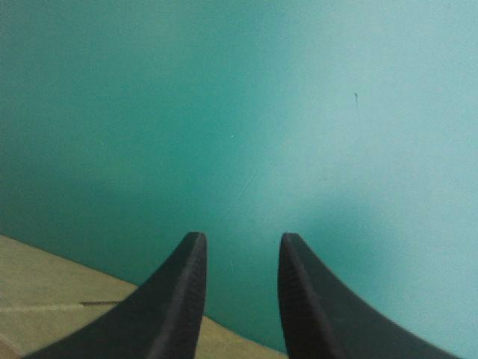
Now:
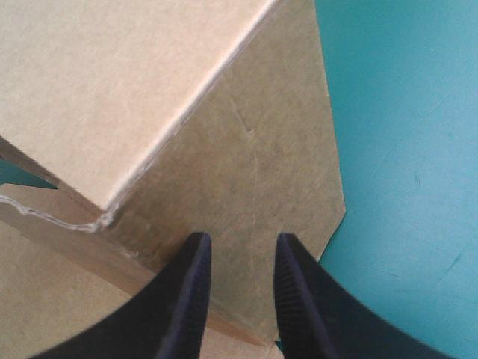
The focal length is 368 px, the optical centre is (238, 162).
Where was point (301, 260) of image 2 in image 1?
on the gripper
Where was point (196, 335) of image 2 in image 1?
on the gripper
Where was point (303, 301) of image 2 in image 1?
on the gripper
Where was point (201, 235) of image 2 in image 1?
on the gripper
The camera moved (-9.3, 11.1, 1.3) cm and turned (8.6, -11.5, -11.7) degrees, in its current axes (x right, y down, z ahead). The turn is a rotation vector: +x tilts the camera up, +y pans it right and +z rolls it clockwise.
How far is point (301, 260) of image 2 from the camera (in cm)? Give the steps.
Same point in image 1: it moves with the camera, so can't triangulate
Depth by eye: about 9.9 cm
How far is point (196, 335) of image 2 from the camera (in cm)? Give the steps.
Same point in image 1: it moves with the camera, so can't triangulate
Depth by eye: about 9.5 cm
